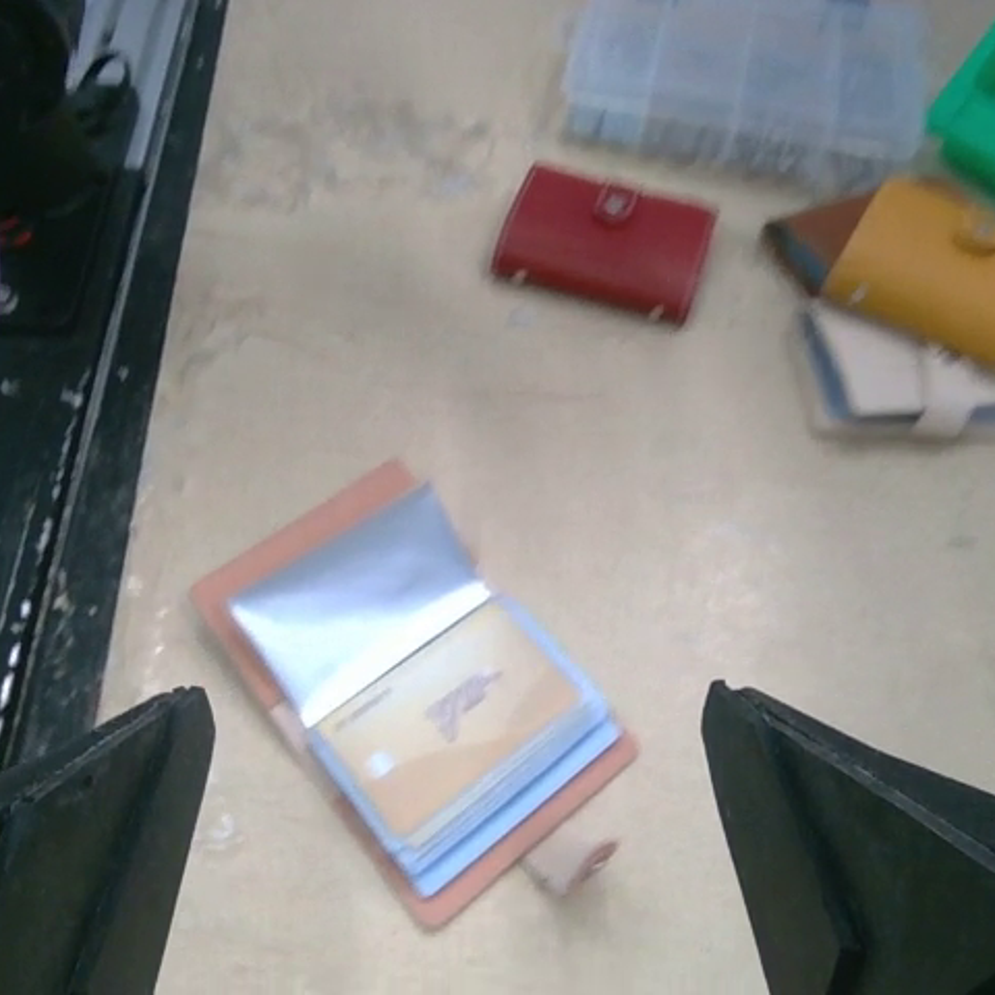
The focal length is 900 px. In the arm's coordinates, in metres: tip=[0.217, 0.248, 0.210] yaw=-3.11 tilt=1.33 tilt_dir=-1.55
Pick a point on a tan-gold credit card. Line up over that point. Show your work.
Tan-gold credit card: at (438, 724)
Where the gripper would land: (446, 933)
Error right in the picture ≈ -0.003 m
Error up in the picture ≈ 0.068 m
Picture right, in the arm's axes = (cos(yaw), sin(yaw)) = (cos(-3.11), sin(-3.11)) = (-1.000, -0.032)
Picture up, in the arm's axes = (-sin(yaw), cos(yaw)) = (0.032, -1.000)
Move = error right × picture right + error up × picture up = -0.003 × (-1.000, -0.032) + 0.068 × (0.032, -1.000) = (0.005, -0.068) m
Target = tip + move = (0.217, 0.248) + (0.005, -0.068) = (0.222, 0.180) m
Length of the move = √(0.005² + (-0.068)²) = 0.068 m
Lined up to begin with (within 0.02 m)? 0.068 ≥ 0.02, so no
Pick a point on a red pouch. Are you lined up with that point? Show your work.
Red pouch: at (604, 239)
Where the gripper would land: (446, 933)
Error right in the picture ≈ 0.081 m
Error up in the picture ≈ 0.323 m
Picture right, in the arm's axes = (cos(yaw), sin(yaw)) = (cos(-3.11), sin(-3.11)) = (-1.000, -0.032)
Picture up, in the arm's axes = (-sin(yaw), cos(yaw)) = (0.032, -1.000)
Move = error right × picture right + error up × picture up = 0.081 × (-1.000, -0.032) + 0.323 × (0.032, -1.000) = (-0.071, -0.326) m
Target = tip + move = (0.217, 0.248) + (-0.071, -0.326) = (0.146, -0.078) m
Length of the move = √((-0.071)² + (-0.326)²) = 0.334 m
Lined up (within 0.02 m)? 0.334 ≥ 0.02, so no
